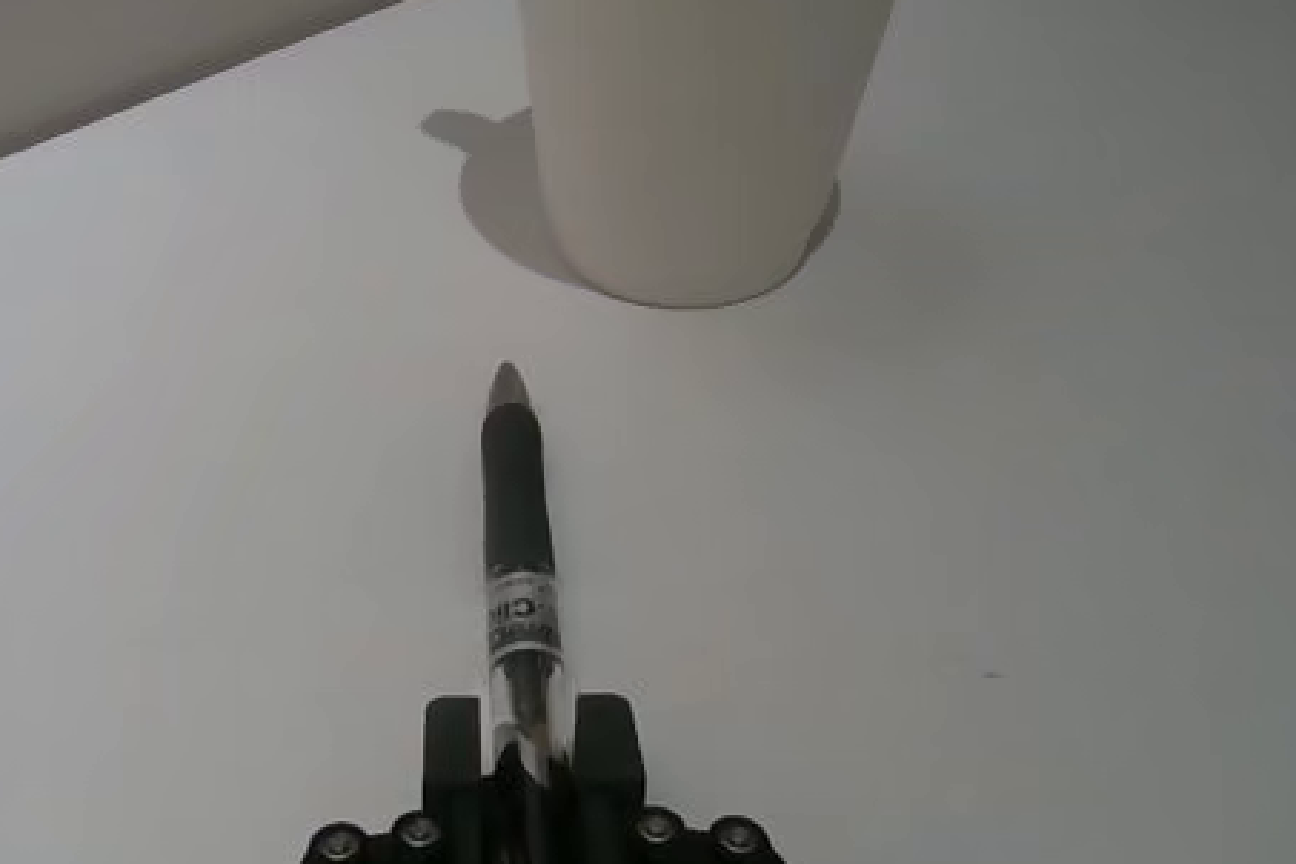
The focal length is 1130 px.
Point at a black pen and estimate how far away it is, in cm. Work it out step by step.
Location: (519, 530)
Edges: (491, 663), (563, 660)
Apparent size = sqrt((563 - 491)^2 + (663 - 660)^2) = 72 px
Physical size: about 1.2 cm
Depth = focal length * physical size / apparent size = 1130 * 1.2 / 72 = 18.8 cm
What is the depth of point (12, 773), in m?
0.18
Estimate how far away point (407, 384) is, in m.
0.24
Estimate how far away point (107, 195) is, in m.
0.29
